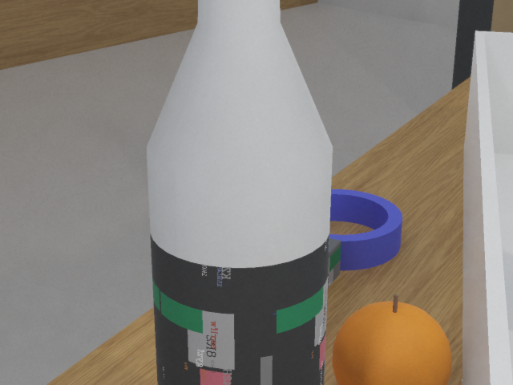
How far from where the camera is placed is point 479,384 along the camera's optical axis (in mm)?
390

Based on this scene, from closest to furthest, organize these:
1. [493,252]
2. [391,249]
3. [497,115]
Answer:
[493,252]
[391,249]
[497,115]

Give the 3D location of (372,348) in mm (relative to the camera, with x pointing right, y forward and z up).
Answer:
(61, 481, -82)

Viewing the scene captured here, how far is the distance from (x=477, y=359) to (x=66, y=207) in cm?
221.2

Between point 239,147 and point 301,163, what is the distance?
0.026 m

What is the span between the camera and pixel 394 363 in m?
0.476

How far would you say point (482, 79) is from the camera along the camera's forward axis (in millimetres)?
702

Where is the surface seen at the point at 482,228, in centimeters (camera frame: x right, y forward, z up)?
(11.5, 46.2, -1.9)

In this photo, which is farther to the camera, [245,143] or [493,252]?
[493,252]

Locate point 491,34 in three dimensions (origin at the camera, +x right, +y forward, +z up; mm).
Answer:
(218, 845, 146)

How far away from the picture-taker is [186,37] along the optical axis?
173.05 inches

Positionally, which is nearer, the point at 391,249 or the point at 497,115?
the point at 391,249

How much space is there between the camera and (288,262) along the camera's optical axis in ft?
1.172

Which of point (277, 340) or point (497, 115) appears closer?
point (277, 340)

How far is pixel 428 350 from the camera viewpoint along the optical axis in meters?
0.481

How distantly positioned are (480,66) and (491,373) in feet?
1.457

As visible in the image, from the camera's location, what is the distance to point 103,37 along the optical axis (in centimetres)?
418.2

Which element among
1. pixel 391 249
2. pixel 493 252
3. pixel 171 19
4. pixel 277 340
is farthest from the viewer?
pixel 171 19

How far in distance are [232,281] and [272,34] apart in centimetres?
9.6

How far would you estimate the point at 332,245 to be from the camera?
644 millimetres

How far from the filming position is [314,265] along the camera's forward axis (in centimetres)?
36.9

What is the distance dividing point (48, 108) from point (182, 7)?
132.1 centimetres

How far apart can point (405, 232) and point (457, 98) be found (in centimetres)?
38.0
